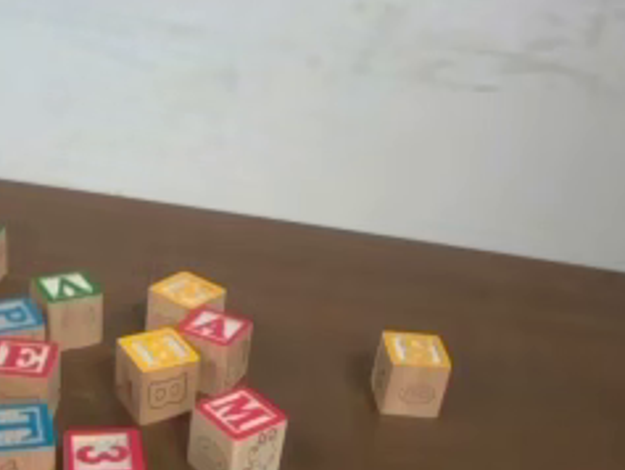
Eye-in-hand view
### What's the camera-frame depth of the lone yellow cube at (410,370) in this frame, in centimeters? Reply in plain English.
The camera's distance to the lone yellow cube at (410,370) comes out to 42.2 centimetres.

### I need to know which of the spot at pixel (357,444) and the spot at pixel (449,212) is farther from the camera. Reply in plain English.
Between the spot at pixel (449,212) and the spot at pixel (357,444), the one that lies farther from the camera is the spot at pixel (449,212).

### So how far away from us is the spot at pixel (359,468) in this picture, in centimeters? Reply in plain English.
Measured from the camera, the spot at pixel (359,468) is 38.6 centimetres away.

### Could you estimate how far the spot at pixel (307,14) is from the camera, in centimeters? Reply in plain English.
In camera coordinates, the spot at pixel (307,14) has a depth of 57.9 centimetres.

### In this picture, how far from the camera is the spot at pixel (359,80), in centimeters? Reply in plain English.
The image puts the spot at pixel (359,80) at a depth of 59.4 centimetres.

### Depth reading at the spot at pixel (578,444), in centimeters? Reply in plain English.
The spot at pixel (578,444) sits 43.5 centimetres from the camera.

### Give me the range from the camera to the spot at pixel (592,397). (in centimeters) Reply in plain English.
As far as I can tell, the spot at pixel (592,397) is 47.7 centimetres from the camera.

